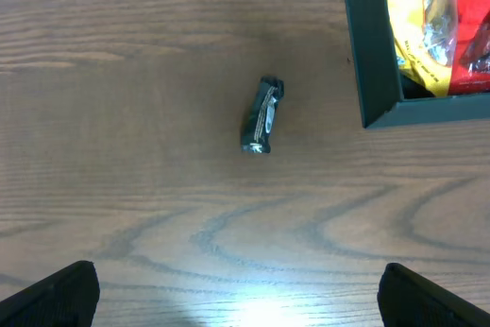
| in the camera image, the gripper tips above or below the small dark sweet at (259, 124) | Below. |
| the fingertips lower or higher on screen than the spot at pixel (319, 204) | Lower. |
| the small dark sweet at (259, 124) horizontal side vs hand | Right. |
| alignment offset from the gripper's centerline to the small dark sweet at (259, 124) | Right: 0.9 inches / down: 0.9 inches. |
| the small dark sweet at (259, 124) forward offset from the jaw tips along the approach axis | 9.1 inches. |
